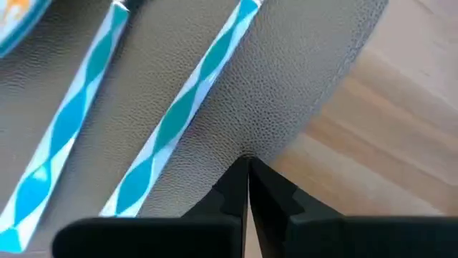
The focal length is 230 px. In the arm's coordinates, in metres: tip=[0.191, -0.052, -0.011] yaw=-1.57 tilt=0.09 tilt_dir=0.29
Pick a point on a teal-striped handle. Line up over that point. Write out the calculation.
Teal-striped handle: at (23, 211)
Spot straight below the gripper: (250, 165)
Gap right in the image ≈ -0.103 m
Gap up in the image ≈ -0.018 m
Image right, in the arm's axes = (cos(yaw), sin(yaw)) = (cos(-1.57), sin(-1.57)) = (0.001, -1.000)
Image up, in the arm's axes = (-sin(yaw), cos(yaw)) = (1.000, 0.001)
Move = gap right × image right + gap up × image up = -0.103 × (0.001, -1.000) + (-0.018) × (1.000, 0.001) = (-0.018, 0.103) m
New position = tip + move = (0.191, -0.052) + (-0.018, 0.103) = (0.173, 0.051) m
Length of the move = √((-0.018)² + 0.103²) = 0.105 m
Lined up before the move (within 0.02 m)? 0.105 ≥ 0.02, so no
